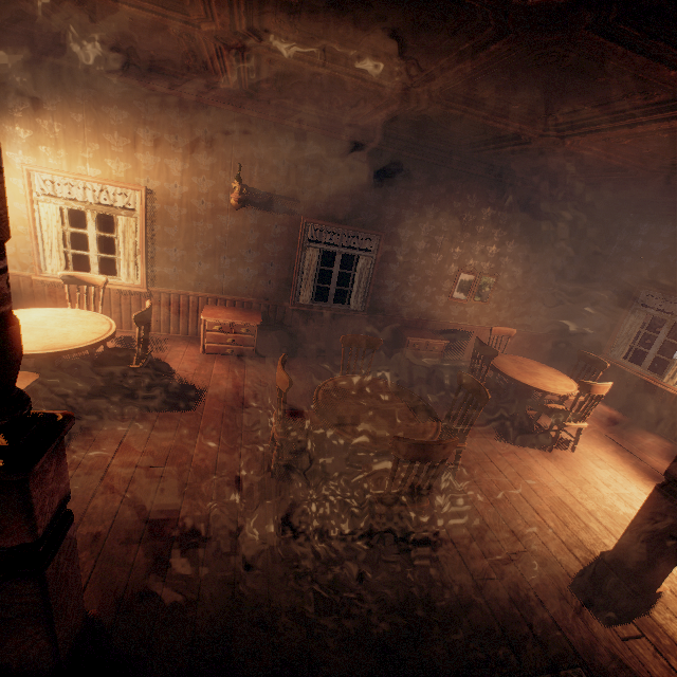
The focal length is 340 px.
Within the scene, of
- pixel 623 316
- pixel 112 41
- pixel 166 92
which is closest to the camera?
pixel 112 41

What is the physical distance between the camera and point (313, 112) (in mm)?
5055

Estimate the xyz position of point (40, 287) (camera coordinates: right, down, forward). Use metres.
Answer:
(-4.76, -0.82, 5.41)

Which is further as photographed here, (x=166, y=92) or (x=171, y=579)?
(x=166, y=92)

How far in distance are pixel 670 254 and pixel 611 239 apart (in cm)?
122

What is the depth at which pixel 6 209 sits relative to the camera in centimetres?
110

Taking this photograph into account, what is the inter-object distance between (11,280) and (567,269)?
34.6ft

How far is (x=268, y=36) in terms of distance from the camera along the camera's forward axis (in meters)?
2.89

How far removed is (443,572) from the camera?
2.93m

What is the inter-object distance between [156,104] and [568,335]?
9.39m

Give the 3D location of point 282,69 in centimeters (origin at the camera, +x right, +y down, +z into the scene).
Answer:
(-59, -284, 357)

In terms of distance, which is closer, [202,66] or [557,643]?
[557,643]

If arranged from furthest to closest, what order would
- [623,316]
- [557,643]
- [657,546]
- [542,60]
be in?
[623,316]
[657,546]
[557,643]
[542,60]

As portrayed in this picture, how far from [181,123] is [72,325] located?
329 centimetres

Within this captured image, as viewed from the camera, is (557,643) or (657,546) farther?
(657,546)

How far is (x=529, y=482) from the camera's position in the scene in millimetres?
4258

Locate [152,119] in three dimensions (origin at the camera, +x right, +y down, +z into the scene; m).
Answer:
(-2.70, -3.20, 4.93)

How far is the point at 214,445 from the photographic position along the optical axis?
382 cm

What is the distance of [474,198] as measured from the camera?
6473 millimetres

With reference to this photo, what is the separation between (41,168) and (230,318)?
3287 millimetres

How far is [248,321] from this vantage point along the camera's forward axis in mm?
5711

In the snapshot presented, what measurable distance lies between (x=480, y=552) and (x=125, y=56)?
6909mm

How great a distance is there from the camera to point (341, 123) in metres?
5.35
